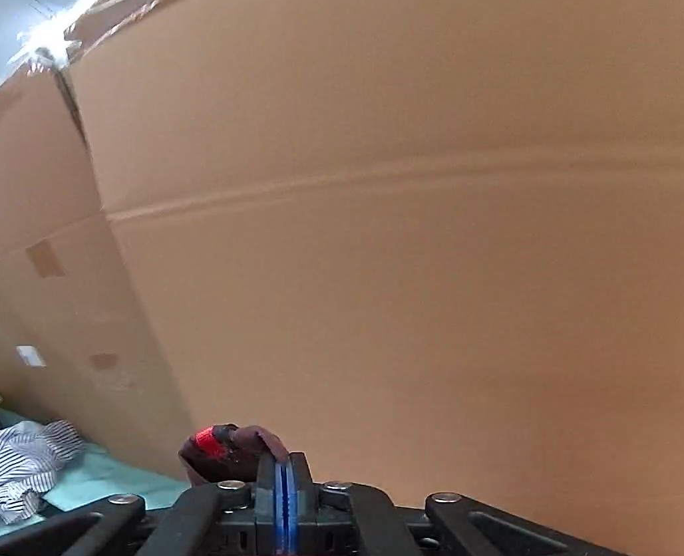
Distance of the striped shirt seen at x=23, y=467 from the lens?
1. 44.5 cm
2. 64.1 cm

2

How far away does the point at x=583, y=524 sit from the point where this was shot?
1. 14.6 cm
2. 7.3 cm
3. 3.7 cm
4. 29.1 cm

4

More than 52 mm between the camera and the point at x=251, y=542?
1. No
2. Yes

2

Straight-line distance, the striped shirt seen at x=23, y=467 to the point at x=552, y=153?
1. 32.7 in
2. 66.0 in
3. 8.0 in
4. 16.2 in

1

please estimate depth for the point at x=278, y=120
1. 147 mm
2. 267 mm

2

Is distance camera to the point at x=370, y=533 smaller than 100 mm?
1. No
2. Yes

2

